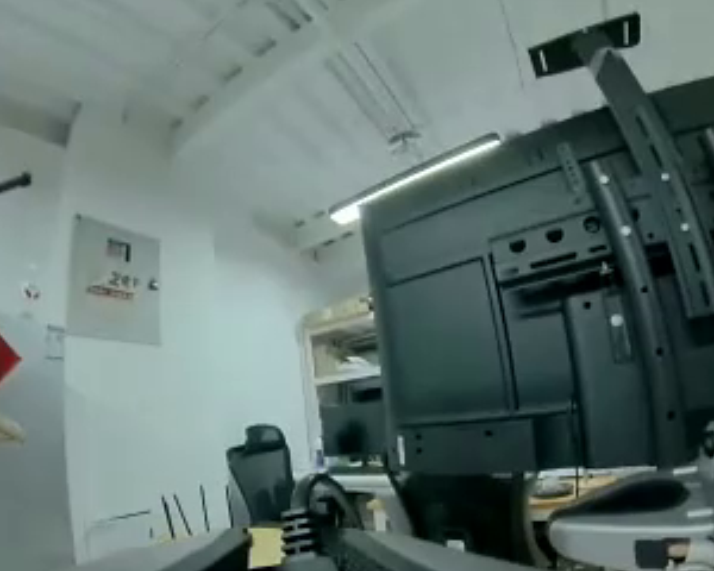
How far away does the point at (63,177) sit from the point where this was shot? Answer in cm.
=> About 138.0 cm
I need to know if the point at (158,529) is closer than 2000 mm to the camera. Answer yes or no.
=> Yes
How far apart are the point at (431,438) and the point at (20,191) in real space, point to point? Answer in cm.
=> About 194.4 cm
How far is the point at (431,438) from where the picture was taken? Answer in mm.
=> About 697 mm
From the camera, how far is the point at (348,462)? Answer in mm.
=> About 2215 mm
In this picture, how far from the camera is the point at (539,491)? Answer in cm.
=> About 118.5 cm
